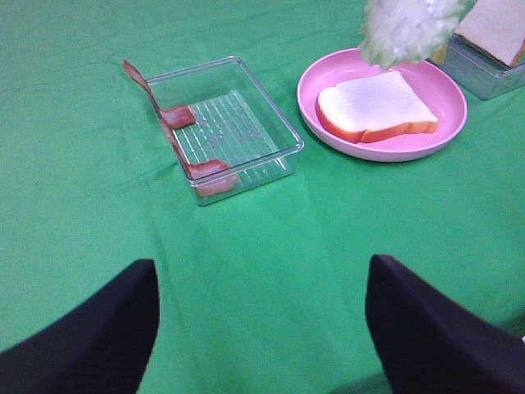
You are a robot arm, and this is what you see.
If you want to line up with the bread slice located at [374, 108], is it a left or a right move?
Right for the bread slice located at [374, 108].

